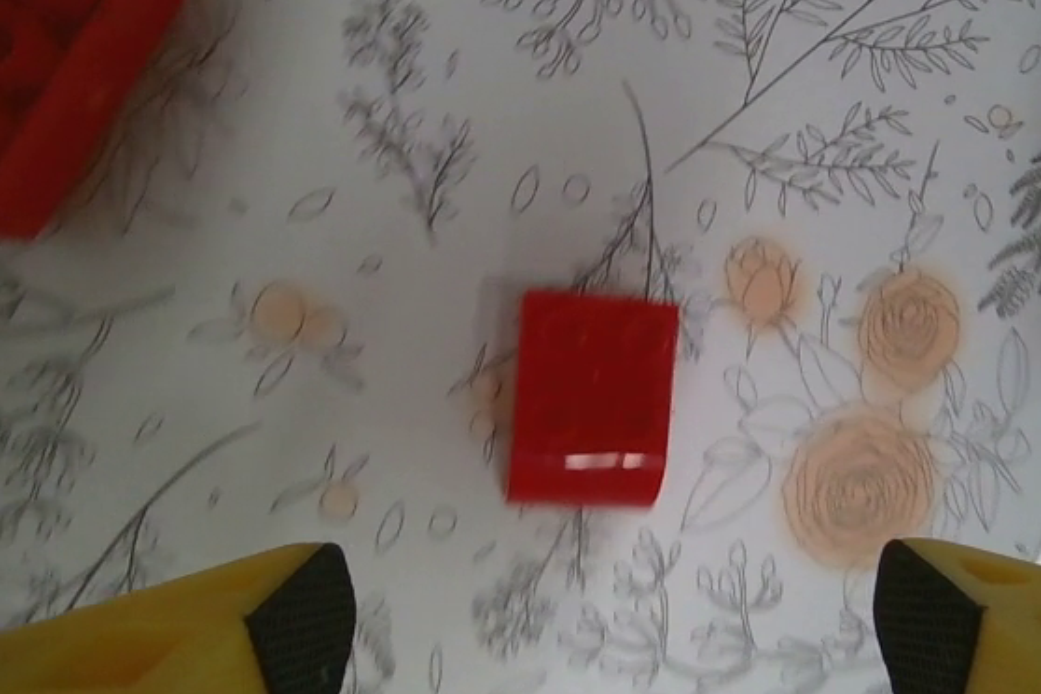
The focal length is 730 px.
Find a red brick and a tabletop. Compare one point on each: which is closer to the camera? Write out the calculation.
Red brick: at (594, 402), depth ≈ 14.5 cm
Tabletop: at (892, 83), depth ≈ 17.3 cm
Depths: 14.5 < 17.3
Closer to the camera: red brick
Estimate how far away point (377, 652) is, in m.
0.16
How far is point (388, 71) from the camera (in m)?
0.16
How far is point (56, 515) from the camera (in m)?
0.15
